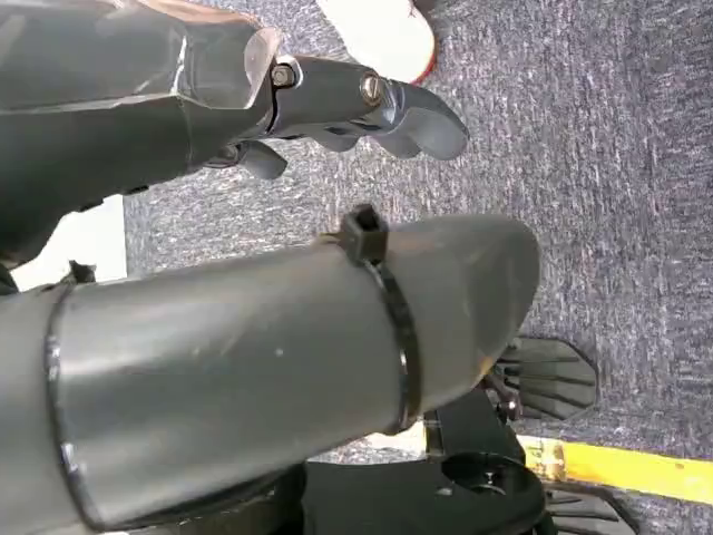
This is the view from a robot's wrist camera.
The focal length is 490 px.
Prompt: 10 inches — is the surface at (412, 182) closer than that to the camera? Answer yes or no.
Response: No.

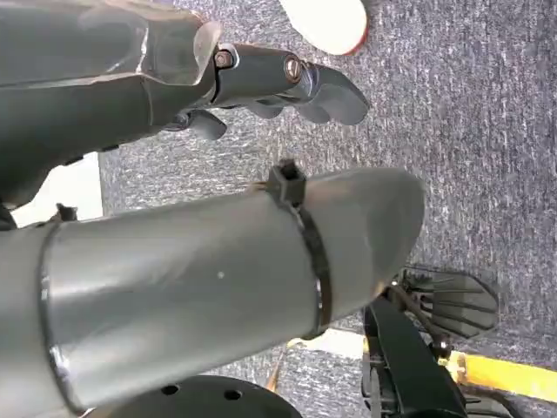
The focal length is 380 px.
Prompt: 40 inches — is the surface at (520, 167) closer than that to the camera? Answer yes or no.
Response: Yes.

